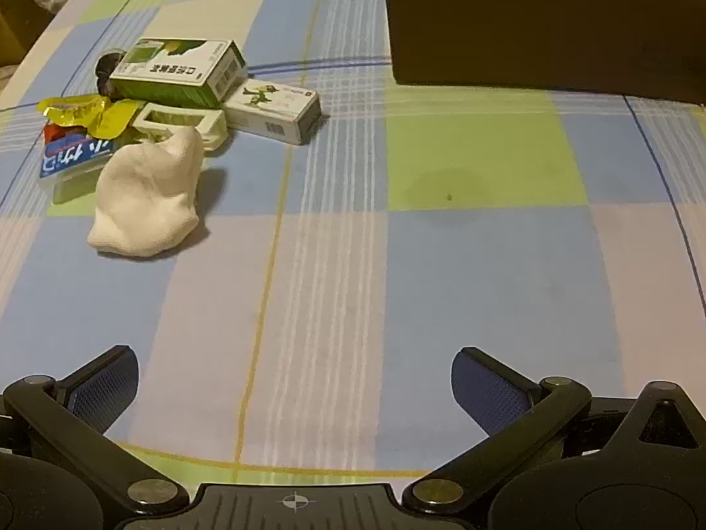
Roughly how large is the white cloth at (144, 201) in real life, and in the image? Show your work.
Physical size ≈ 8.0 cm
Edge pixels: (141, 257), (148, 143)
Size in pixels = √((148 - 141)² + (257 - 143)²) = 114 px
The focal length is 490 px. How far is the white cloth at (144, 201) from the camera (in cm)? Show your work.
Depth = focal length × physical size / size in pixels = 490 × 8.0 / 114 = 34.4 cm
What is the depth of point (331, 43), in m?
0.457
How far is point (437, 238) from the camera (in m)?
0.309
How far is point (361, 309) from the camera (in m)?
0.290
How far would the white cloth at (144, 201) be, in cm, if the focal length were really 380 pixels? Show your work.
Depth = focal length × physical size / size in pixels = 380 × 8.0 / 114 = 26.7 cm
